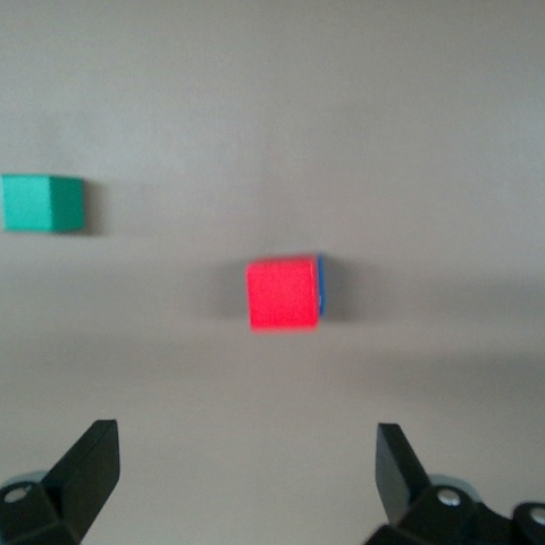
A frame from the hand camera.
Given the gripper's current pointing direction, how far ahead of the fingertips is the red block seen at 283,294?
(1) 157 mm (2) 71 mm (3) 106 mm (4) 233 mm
1
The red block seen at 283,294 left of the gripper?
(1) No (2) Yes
1
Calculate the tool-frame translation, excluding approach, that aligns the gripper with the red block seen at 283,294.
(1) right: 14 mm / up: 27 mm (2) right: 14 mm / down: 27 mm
1
